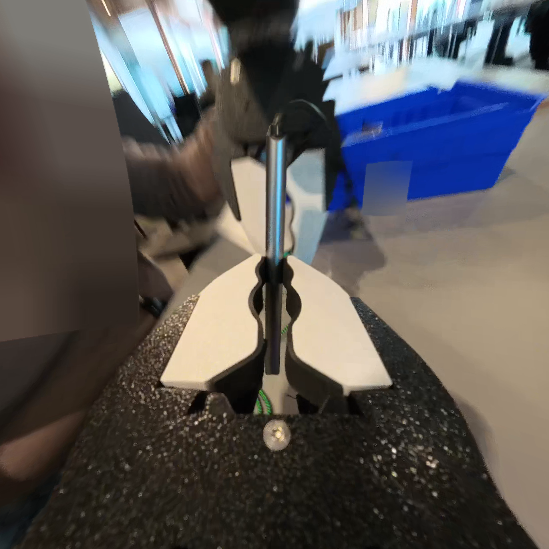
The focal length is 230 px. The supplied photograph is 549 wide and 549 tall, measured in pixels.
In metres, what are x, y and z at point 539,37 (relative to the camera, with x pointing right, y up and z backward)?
(2.511, 2.248, -2.186)

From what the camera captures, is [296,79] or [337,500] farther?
[296,79]

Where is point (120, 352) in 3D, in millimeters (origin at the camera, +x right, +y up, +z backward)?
(-167, -85, -249)

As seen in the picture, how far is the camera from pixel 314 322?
83mm

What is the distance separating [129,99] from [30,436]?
1326 mm

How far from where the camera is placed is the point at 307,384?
0.235ft

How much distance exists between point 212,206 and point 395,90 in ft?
3.223

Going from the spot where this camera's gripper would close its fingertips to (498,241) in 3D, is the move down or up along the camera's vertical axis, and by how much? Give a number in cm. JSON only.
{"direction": "up", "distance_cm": 2.6}

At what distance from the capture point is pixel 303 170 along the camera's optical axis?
0.525 ft

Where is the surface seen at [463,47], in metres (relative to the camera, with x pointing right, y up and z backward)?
(2.872, 3.456, -3.508)

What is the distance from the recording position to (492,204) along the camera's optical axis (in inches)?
11.54

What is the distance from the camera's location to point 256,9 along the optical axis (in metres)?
0.093

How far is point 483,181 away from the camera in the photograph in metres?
0.309

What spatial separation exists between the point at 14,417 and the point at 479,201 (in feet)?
1.780

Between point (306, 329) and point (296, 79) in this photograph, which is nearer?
point (306, 329)

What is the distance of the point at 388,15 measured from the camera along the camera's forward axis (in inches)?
168.89

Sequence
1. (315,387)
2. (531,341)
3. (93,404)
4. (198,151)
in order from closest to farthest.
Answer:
1. (315,387)
2. (531,341)
3. (93,404)
4. (198,151)

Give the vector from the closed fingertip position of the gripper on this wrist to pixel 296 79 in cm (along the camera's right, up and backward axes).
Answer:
(1.4, 11.4, -0.3)

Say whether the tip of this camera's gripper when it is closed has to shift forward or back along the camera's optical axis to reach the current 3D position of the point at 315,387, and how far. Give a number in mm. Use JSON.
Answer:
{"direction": "back", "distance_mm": 74}

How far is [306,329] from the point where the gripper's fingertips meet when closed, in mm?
71

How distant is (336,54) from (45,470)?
477.7 cm

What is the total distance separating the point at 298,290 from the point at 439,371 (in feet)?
0.490

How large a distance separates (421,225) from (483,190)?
0.115 m

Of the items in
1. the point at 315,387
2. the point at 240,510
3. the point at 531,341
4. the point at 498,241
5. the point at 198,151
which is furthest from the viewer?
the point at 198,151

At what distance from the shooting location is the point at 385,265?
10.35 inches

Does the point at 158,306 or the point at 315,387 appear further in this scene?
the point at 158,306

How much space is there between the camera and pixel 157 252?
20.44 inches
